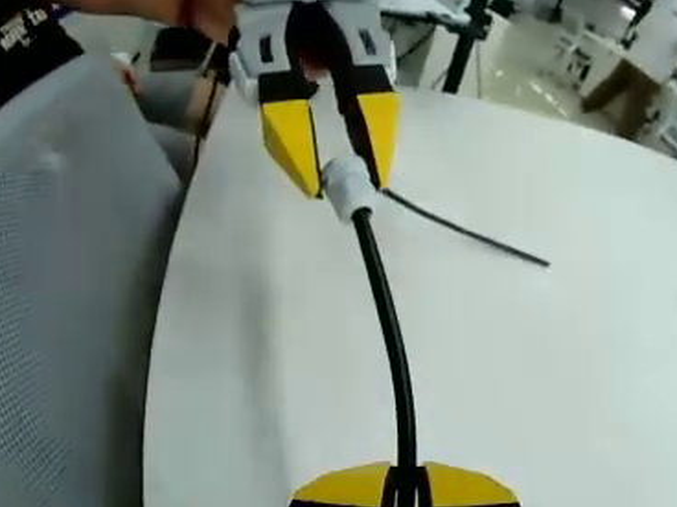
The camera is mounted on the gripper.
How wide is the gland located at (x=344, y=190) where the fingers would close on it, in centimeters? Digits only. 2.0
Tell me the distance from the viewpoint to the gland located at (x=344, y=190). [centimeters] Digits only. 16.3
